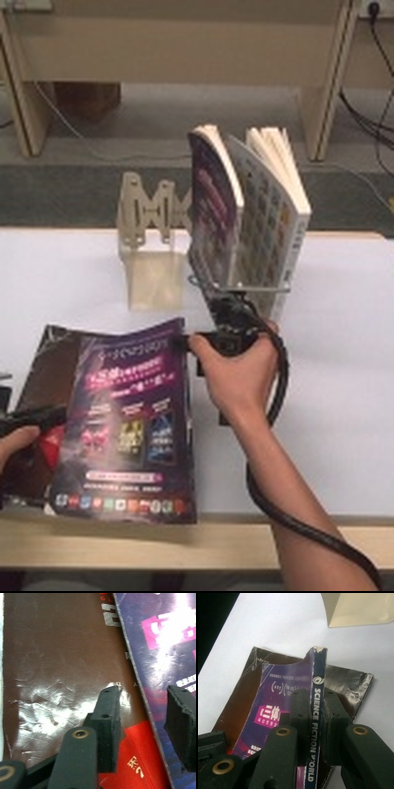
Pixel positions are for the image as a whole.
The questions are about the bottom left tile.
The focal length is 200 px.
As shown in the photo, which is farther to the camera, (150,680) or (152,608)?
(152,608)

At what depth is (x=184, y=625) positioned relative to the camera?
0.490 ft

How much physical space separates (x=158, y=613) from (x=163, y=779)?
123 millimetres

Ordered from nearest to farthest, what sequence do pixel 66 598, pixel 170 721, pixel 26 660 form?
pixel 170 721
pixel 26 660
pixel 66 598

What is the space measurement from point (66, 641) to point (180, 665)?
81mm

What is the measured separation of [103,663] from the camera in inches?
5.34

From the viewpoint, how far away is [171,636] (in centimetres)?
14.7

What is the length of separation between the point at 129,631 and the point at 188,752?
4.05 inches

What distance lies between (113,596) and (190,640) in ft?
0.246

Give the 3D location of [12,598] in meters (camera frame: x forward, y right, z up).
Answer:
(0.133, -0.053, 0.058)

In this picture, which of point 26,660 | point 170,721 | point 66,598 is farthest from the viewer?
point 66,598

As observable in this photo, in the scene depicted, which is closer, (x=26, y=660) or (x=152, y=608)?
(x=26, y=660)

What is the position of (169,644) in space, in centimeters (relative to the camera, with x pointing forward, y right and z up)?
(14.5, 5.5, 3.6)

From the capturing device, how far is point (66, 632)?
0.447ft

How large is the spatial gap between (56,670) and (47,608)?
0.047m

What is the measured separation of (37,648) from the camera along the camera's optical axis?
0.408ft

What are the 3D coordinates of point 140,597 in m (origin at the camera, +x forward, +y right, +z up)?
(0.155, 0.035, 0.076)

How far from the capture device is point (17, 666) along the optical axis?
0.116m

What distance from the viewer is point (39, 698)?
0.113 metres

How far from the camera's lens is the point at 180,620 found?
0.151m

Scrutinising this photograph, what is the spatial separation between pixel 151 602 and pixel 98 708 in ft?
0.390

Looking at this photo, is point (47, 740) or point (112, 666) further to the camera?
point (112, 666)

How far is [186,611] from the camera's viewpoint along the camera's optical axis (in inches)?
5.97
